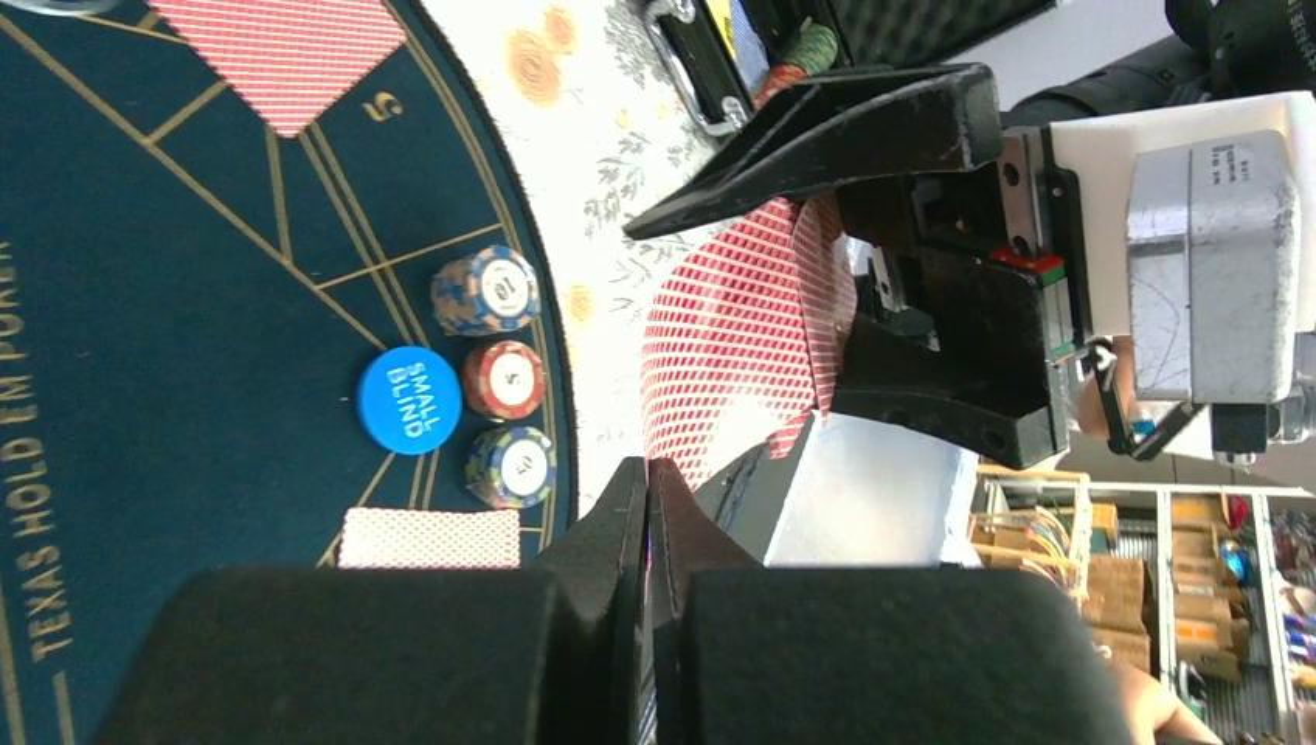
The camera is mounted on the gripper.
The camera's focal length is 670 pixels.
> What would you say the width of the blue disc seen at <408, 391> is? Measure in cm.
Somewhere near 5 centimeters.
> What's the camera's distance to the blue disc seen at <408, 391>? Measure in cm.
It's roughly 31 centimeters from the lens.
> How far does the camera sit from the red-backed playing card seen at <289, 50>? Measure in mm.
Somewhere near 280 millimeters.
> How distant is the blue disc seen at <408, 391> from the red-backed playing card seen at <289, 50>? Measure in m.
Roughly 0.15 meters.
